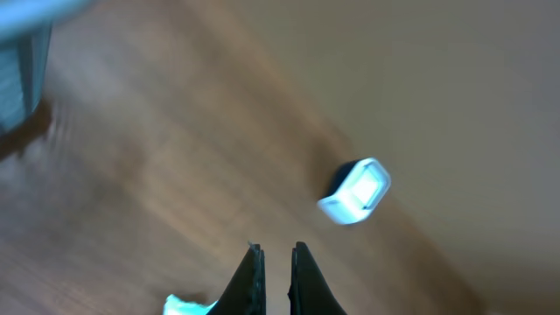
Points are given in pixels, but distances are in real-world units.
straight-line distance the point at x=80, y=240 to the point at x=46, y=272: 4.5cm.
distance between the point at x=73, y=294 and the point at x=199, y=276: 15.4cm.
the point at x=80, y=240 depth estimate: 35.1cm.
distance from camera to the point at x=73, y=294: 33.6cm.
